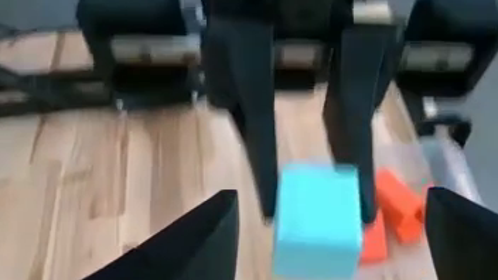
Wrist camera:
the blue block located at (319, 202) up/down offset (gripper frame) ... down by 1.0 inches
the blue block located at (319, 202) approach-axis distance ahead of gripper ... 1.8 inches
